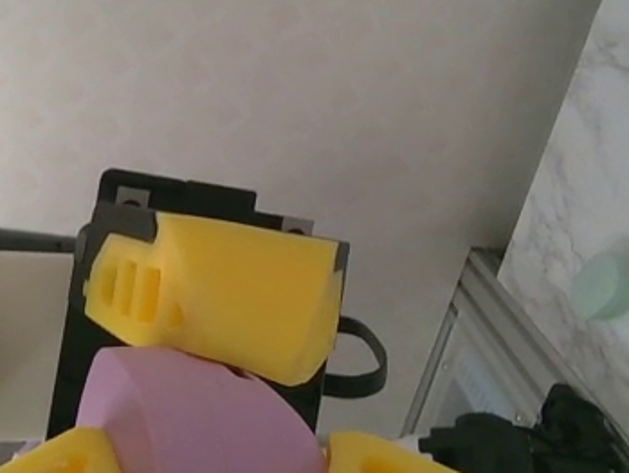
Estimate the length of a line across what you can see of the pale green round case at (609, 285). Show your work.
Actual size ≈ 4.7 cm
Opposite edges: (594, 255), (623, 313)
Apparent size = sqrt((623 - 594)^2 + (313 - 255)^2) = 65 px
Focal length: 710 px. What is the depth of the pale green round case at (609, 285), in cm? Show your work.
Distance = focal length * actual size / apparent size = 710 * 4.7 / 65 = 51.3 cm
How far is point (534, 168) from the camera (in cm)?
75.7
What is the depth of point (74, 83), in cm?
66.6
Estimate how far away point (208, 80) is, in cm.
67.9
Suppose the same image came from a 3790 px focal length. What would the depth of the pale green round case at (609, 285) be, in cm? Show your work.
Distance = focal length * actual size / apparent size = 3790 * 4.7 / 65 = 274.0 cm
